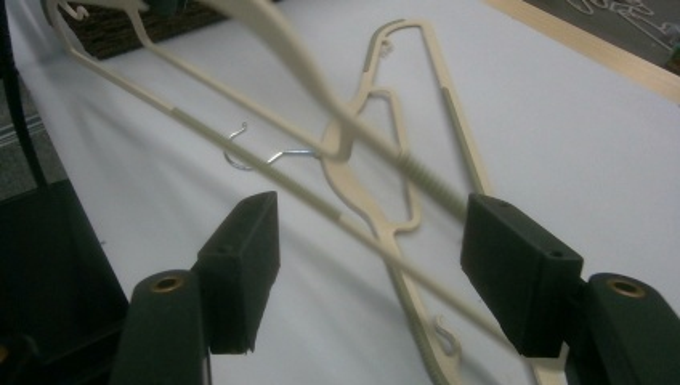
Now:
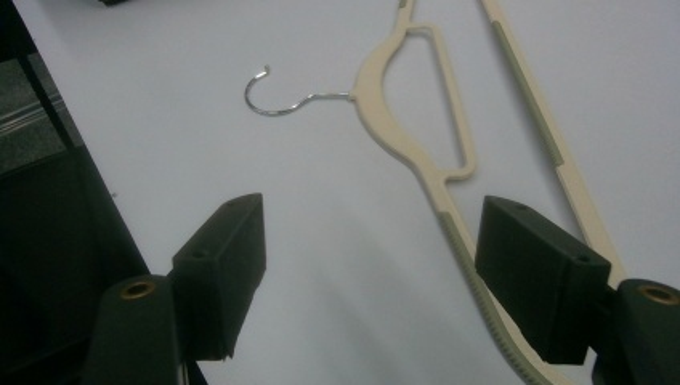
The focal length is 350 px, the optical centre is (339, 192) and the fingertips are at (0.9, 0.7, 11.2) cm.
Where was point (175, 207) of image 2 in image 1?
[158, 253]
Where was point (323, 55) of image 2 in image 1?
[294, 114]
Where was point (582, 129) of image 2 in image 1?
[512, 187]
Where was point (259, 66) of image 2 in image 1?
[237, 123]
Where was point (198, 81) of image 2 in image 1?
[181, 135]
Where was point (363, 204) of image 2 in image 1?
[323, 253]
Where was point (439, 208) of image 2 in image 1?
[388, 257]
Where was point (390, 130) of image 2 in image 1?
[350, 186]
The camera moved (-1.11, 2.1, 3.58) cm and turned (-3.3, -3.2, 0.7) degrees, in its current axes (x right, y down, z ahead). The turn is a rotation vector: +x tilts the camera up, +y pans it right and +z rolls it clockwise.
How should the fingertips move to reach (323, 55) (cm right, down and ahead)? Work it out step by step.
Same point in image 1: (294, 114)
Lens distortion: small
With the camera's turn undone = (294, 114) rotated by (3.3, 3.2, -0.7) degrees = (312, 93)
Shift in y = 93 − 55 = 38 px
Pixels from centre = 93 − 192 = -99 px
Depth = (focal length × move down − pixels from centre × move ahead) / shift = (350 × 2.1 − (-99) × 3.58) / 38 = (735 − (-354.42)) / 38 = 1089.42 / 38 = 28.7 cm
Right of the camera = (x − centre x) × depth / focal length = (323 − 339) × 28.7 / 350 = -1.3 cm
Down from the camera = (y − centre y) × depth / focal length = (55 − 192) × 28.7 / 350 = -11.2 cm
Offset = (right, down, depth) − fingertips = (-1.3, -11.2, 28.7) − (0.9, 0.7, 11.2) = (-2.2, -11.9, 17.5) cm
Between the fingers? no
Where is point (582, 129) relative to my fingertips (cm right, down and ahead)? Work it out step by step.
Same point in image 1: (512, 187)
Lens distortion: small
With the camera's turn undone = (512, 187) rotated by (3.3, 3.2, -0.7) degrees = (537, 164)
Shift in x = 537 − 582 = -45 px
Pixels from centre = 537 − 339 = 198 px
Depth = (focal length × move right − pixels from centre × move ahead) / shift = (350 × (-1.11) − 198 × 3.58) / (-45) = (-388.5 − 708.84) / (-45) = -1097.34 / (-45) = 24.4 cm
Right of the camera ≈ 17.2 cm
Down from the camera ≈ -4.5 cm
Offset = (right, down, depth) − fingertips = (17.2, -4.5, 24.4) − (0.9, 0.7, 11.2) = (16.3, -5.2, 13.2) cm
Between the fingers? no
